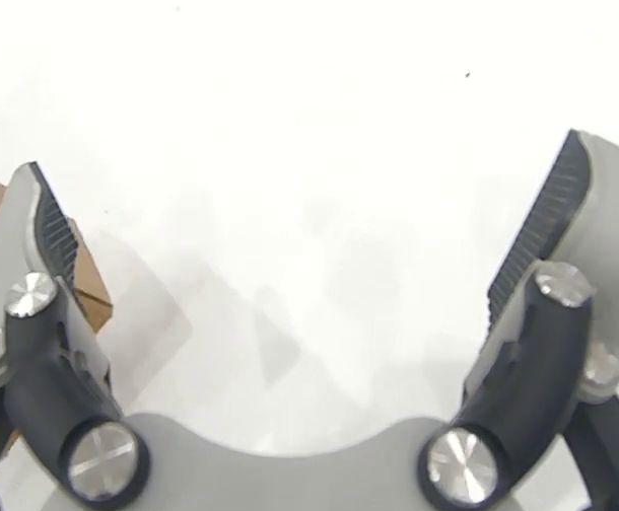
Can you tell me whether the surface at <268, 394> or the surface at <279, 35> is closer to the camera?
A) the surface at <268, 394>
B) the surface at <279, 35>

A

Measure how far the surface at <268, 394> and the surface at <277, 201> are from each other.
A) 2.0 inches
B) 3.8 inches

B

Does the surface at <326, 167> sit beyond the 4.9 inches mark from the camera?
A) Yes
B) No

A

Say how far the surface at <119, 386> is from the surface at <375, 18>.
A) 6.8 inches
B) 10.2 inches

B

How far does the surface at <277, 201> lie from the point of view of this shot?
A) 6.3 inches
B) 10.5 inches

B

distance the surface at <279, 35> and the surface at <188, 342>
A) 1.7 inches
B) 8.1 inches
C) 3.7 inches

B

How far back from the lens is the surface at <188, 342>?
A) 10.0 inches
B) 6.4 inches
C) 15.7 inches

A

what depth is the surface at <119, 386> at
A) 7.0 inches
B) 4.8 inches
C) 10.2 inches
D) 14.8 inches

C

